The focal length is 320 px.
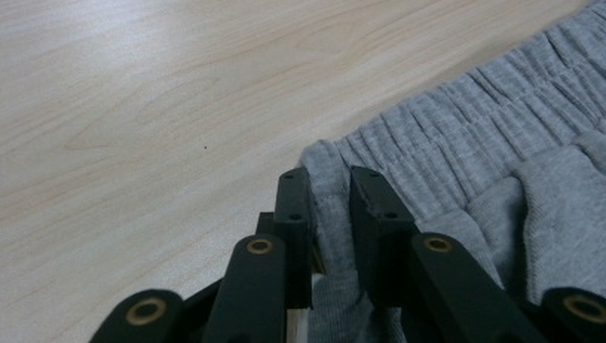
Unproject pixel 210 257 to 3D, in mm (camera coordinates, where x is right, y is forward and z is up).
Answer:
(-32, 111, -30)

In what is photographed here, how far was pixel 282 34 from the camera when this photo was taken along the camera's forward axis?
0.498 feet

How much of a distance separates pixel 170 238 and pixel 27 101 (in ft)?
0.272

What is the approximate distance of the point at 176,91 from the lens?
13.5 centimetres

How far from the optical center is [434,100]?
0.129m

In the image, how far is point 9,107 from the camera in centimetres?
12.6

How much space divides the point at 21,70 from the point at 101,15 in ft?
0.135

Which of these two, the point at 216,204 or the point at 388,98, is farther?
the point at 388,98

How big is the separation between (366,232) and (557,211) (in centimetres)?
6.4

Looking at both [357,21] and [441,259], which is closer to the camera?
[441,259]

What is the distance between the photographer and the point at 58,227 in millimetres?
110

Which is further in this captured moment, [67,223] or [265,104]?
[265,104]

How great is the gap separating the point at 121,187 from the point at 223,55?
7.1cm

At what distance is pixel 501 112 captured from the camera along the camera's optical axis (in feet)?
0.412

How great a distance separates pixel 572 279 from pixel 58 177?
17.1 centimetres

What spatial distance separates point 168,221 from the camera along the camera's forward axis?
4.50 inches

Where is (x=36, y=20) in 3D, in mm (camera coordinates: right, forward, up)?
(-119, 143, 68)

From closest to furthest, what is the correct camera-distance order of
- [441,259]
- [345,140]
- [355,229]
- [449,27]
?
1. [441,259]
2. [355,229]
3. [345,140]
4. [449,27]

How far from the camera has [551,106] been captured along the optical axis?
12.9cm

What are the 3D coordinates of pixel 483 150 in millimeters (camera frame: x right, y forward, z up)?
(64, 114, 7)

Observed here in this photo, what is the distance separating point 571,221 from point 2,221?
0.607 feet

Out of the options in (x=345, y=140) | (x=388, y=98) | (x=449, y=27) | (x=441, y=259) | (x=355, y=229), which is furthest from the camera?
(x=449, y=27)

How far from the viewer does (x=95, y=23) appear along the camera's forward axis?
0.477 feet
